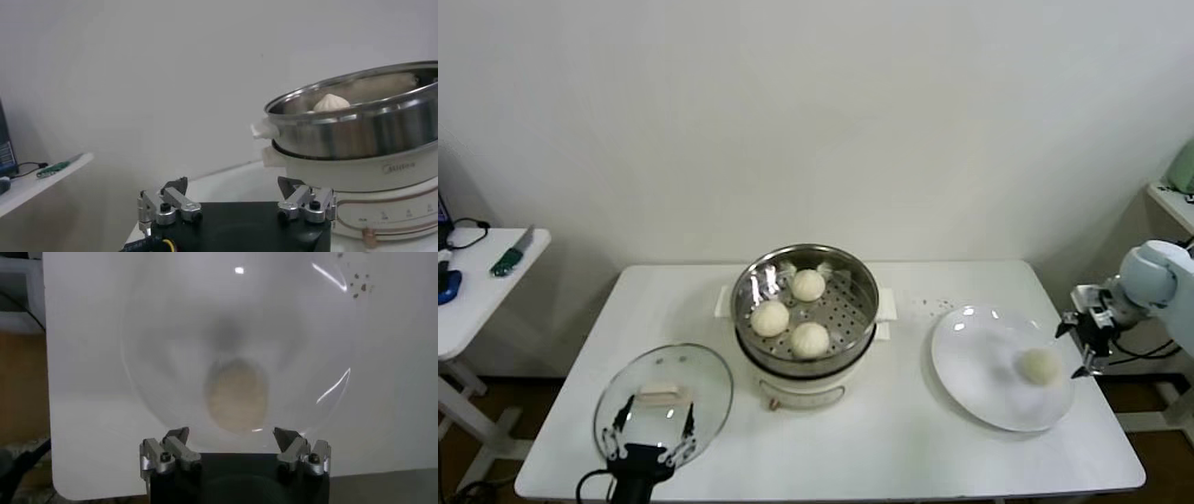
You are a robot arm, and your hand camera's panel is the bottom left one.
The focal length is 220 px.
1. the baozi at [237, 395], width
approximately 8.6 cm
2. In the actual world, the baozi at [237, 395] is how far from the white plate at [172, 341]?
approximately 11.6 cm
3. Looking at this photo, what's the depth of the baozi at [237, 395]?
approximately 31.4 cm
